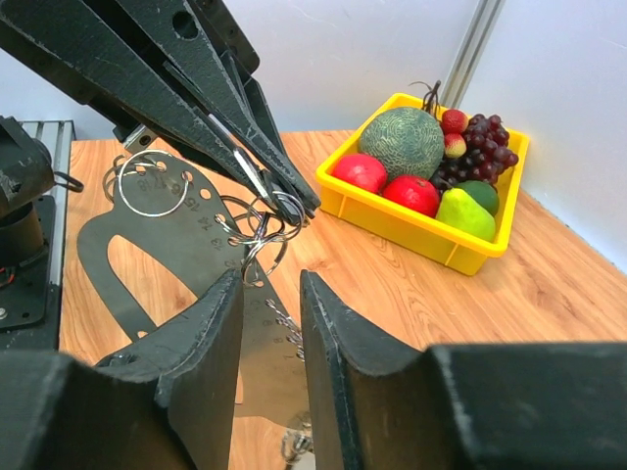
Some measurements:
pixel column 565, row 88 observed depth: 27 inches
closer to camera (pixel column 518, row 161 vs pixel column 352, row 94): pixel column 518, row 161
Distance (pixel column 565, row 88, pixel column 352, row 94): 14 inches
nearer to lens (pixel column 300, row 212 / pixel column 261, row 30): pixel column 300, row 212
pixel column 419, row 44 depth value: 31 inches
